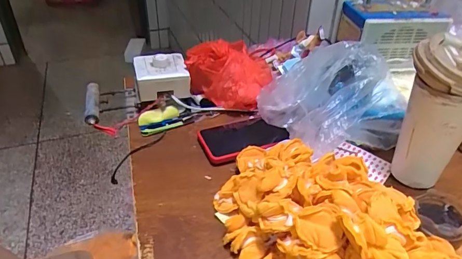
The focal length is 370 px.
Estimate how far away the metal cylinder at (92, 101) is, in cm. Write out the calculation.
Endpoints: (91, 82), (91, 124)
Actual span ~ 7.5 cm
Span in pixels = 124 - 82 = 42 px
Depth = focal length * actual span / span in pixels = 370 * 7.5 / 42 = 66.1 cm
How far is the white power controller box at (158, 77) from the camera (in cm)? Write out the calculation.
Endpoints: (135, 80), (189, 75)
Actual span ~ 9.5 cm
Span in pixels = sqrt((189 - 135)**2 + (80 - 75)**2) = 54 px
Depth = focal length * actual span / span in pixels = 370 * 9.5 / 54 = 65.1 cm
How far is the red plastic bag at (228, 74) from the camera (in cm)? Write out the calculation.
Endpoints: (189, 74), (271, 74)
Actual span ~ 14.8 cm
Span in pixels = 271 - 189 = 82 px
Depth = focal length * actual span / span in pixels = 370 * 14.8 / 82 = 66.8 cm
